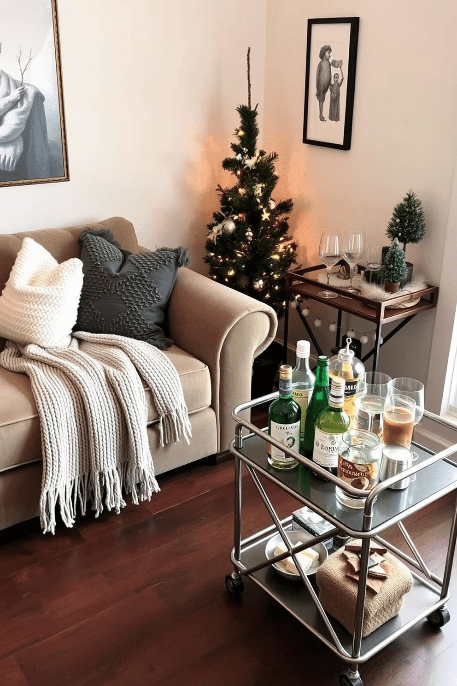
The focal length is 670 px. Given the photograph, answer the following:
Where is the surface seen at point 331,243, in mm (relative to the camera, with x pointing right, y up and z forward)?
(426, 411, 2756)

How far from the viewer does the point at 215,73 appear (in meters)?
3.28

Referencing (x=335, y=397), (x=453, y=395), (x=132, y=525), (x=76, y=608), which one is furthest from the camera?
(x=453, y=395)

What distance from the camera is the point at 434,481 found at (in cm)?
175

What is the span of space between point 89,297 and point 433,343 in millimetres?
1413

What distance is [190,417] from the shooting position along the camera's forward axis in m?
2.55

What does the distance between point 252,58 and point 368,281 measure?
1418 mm

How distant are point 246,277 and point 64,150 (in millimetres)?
993

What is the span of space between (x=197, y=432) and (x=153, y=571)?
23.2 inches

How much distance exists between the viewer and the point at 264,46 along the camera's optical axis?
3.39 meters

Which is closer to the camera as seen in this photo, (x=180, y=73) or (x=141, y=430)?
(x=141, y=430)

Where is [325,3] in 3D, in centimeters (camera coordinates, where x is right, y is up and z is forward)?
(43, 151, 298)

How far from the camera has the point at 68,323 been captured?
2.50m

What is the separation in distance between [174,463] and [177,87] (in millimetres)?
1783

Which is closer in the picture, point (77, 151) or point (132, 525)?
point (132, 525)

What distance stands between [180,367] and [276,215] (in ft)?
3.50

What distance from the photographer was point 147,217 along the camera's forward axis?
330 cm

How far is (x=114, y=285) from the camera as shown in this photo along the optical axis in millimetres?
2633

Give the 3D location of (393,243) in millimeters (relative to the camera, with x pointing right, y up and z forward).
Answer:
(642, 386, 2598)

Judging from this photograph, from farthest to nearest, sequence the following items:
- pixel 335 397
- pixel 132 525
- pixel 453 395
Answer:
pixel 453 395 > pixel 132 525 > pixel 335 397

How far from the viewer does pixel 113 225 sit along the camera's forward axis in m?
2.97

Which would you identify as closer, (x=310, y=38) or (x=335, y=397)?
(x=335, y=397)

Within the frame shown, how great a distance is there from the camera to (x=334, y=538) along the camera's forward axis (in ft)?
6.86
